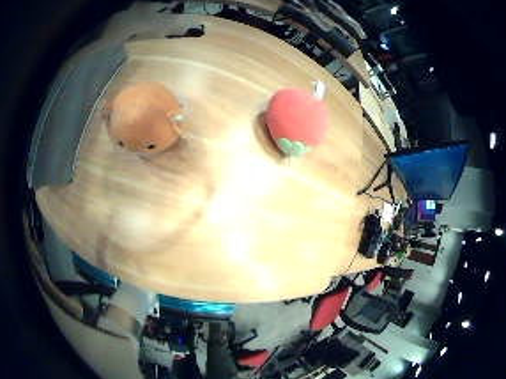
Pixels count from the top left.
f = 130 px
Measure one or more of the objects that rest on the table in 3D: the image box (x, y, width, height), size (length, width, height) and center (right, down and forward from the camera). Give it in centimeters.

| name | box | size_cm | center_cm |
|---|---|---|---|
| red strawberry plush toy | [265, 81, 64, 75] | [14.0, 11.5, 9.1] | [8.8, -13.4, 23.5] |

